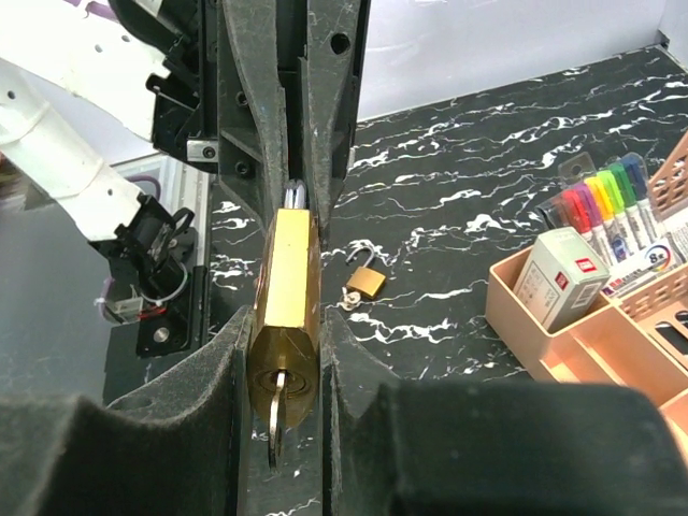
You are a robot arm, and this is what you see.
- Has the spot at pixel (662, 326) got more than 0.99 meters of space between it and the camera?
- Nope
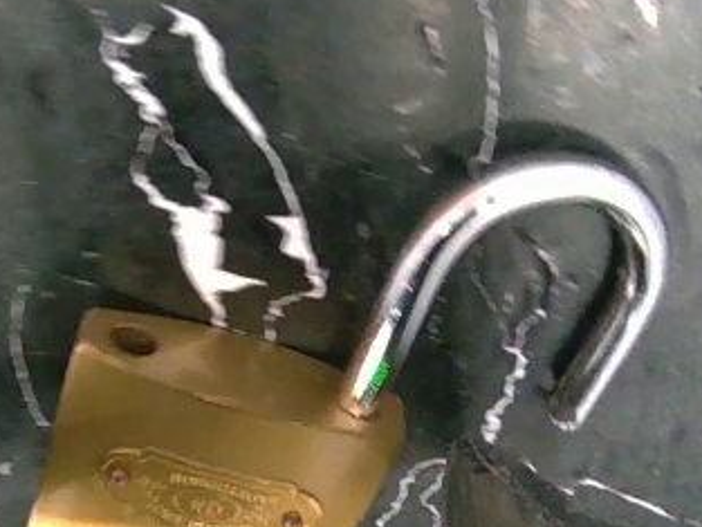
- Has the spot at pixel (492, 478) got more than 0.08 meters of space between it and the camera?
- Yep
